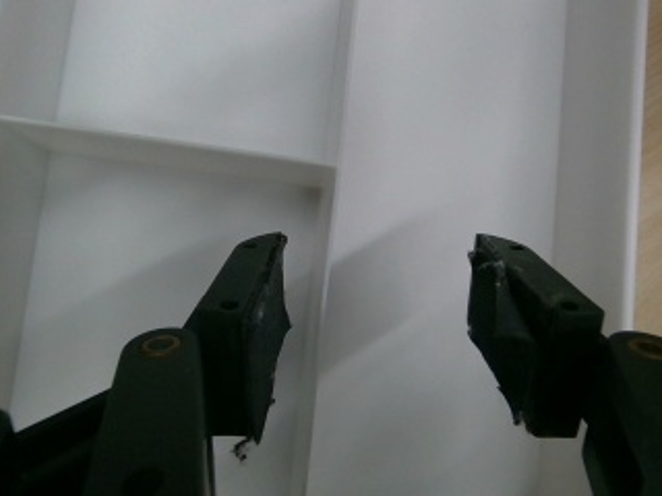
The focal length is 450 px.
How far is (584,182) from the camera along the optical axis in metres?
0.135

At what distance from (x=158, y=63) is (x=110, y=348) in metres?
0.082

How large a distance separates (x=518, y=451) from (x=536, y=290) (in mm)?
87

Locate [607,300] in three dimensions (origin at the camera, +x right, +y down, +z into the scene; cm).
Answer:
(7.7, 1.5, 12.3)

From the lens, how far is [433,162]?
14.0cm

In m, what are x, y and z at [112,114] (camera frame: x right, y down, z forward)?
(-0.062, -0.038, 0.128)

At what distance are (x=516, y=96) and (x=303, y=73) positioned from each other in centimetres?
7.0

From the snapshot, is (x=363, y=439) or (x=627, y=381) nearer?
(x=627, y=381)

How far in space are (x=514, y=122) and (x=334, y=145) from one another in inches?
2.43

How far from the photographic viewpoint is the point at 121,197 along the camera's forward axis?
12.7 centimetres

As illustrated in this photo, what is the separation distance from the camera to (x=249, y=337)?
0.074 metres

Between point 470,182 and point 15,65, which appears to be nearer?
point 15,65

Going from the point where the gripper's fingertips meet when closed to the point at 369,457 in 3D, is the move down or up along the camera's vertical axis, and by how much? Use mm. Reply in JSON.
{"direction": "down", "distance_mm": 55}

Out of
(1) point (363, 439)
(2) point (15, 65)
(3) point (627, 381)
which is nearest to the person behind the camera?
(3) point (627, 381)

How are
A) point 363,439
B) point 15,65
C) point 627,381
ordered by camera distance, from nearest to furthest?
point 627,381 < point 15,65 < point 363,439

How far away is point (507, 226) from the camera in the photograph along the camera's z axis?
0.468 feet

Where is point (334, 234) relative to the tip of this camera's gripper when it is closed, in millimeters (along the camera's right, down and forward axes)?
(-11, -12, 21)

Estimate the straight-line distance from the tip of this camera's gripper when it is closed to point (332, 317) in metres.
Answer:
0.027

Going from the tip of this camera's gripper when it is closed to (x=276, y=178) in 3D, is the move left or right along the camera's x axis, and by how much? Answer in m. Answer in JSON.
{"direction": "left", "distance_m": 0.028}

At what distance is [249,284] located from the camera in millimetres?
81

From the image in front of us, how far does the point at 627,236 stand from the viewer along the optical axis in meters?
0.119

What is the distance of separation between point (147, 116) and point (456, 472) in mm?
139

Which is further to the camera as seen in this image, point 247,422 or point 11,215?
point 11,215

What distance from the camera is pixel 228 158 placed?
0.113 m

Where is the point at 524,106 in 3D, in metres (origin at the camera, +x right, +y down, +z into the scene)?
(0.063, -0.047, 0.145)

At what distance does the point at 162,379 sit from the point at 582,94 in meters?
0.146

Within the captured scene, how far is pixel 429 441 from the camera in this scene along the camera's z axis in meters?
0.134
